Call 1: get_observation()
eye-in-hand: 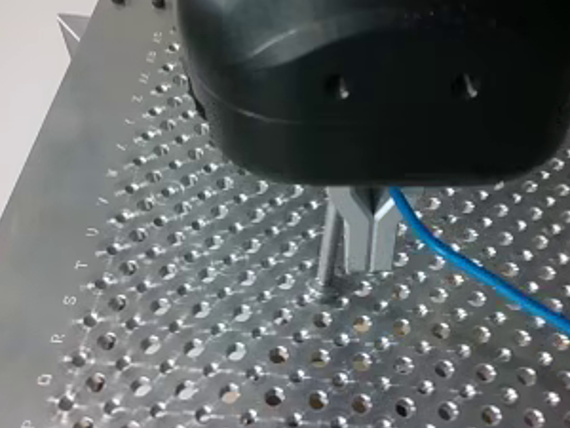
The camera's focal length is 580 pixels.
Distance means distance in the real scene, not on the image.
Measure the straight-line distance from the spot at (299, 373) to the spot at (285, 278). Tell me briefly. It comes to 5.2 cm.
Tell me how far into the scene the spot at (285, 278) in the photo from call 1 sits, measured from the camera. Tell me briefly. Around 30.2 cm.
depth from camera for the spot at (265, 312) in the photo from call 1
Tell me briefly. Approximately 28.8 cm.
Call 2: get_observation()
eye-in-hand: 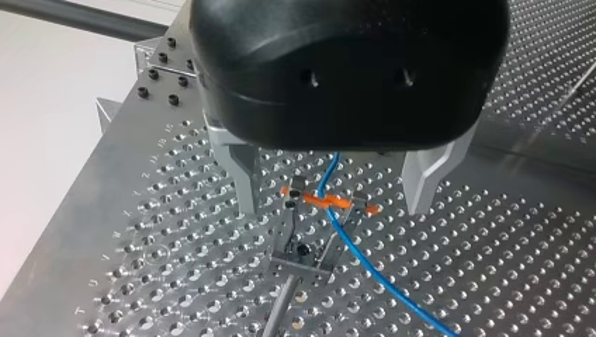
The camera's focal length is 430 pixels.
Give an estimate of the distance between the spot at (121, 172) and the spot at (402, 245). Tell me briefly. About 24.4 cm apart.
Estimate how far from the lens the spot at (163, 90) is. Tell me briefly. Depth: 42.7 cm.
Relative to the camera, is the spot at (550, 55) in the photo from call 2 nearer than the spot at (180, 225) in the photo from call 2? no
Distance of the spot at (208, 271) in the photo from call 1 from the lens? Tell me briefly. It's about 30.3 cm away.
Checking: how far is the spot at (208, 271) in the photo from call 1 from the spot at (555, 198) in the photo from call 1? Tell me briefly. I'd say 20.7 cm.
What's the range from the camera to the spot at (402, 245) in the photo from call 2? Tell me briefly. About 36.6 cm.
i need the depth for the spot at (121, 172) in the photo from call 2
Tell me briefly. Close to 35.6 cm.
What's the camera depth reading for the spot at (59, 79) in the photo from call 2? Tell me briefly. I'd estimate 44.3 cm.
